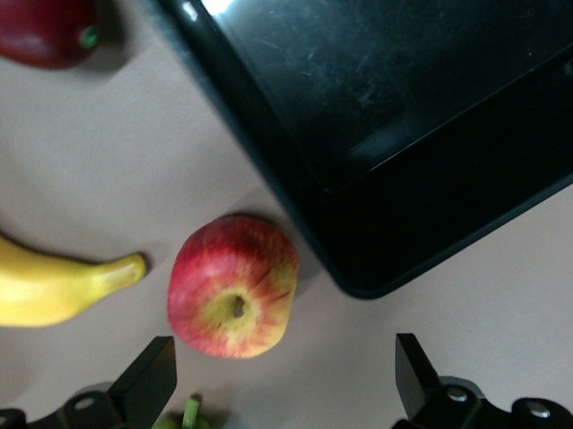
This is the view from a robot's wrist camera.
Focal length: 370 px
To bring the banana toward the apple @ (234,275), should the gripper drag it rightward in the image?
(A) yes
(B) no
A
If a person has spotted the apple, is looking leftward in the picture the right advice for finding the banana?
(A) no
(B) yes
B
